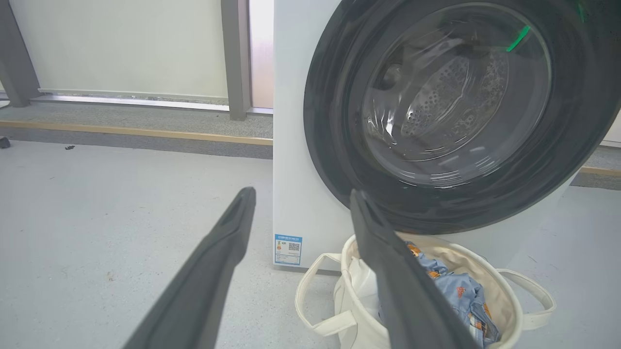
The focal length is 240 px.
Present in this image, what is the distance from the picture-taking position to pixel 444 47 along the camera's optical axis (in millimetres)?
357

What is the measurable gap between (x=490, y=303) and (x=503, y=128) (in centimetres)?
30.8

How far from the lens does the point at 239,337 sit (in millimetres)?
472

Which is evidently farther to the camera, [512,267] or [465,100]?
[512,267]

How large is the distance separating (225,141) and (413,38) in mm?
873

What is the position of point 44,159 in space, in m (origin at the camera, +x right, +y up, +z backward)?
(-1.109, 0.038, -0.941)

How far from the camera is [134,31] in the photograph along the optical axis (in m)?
1.07

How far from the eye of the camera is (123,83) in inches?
46.98

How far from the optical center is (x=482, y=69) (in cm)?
37.0

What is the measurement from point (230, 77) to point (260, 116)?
23.9 centimetres

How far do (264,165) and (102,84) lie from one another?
1.00 metres

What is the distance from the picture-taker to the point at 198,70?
114.9cm

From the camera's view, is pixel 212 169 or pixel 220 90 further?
pixel 220 90

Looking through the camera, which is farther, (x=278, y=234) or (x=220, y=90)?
(x=220, y=90)

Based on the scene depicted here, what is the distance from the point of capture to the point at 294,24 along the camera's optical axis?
1.066ft

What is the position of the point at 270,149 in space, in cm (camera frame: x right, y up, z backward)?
(-17.4, 8.6, -105.6)

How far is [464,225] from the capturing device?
0.44 meters

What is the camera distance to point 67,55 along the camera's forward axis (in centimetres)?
113.5

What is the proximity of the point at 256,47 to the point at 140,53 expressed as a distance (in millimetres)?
595

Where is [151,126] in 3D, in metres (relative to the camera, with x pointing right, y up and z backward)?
(-0.706, 0.189, -1.045)

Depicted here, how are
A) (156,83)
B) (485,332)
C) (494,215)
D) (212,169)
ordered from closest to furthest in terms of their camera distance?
1. (485,332)
2. (494,215)
3. (212,169)
4. (156,83)

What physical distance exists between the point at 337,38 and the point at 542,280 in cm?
85.6

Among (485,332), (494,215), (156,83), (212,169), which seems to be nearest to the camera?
(485,332)
